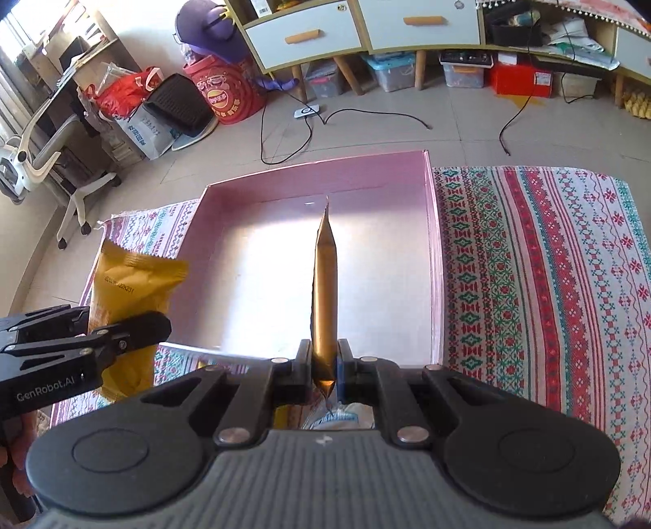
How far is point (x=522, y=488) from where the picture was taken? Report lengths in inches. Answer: ~1.3 inches.
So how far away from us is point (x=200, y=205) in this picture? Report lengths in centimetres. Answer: ~32.8 centimetres.
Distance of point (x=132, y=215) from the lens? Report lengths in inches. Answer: ~17.8 inches.
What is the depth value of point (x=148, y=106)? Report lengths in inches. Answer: ~40.9 inches.
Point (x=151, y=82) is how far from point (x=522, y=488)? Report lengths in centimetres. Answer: ~166.1 centimetres.
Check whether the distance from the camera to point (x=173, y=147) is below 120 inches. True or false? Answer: True.
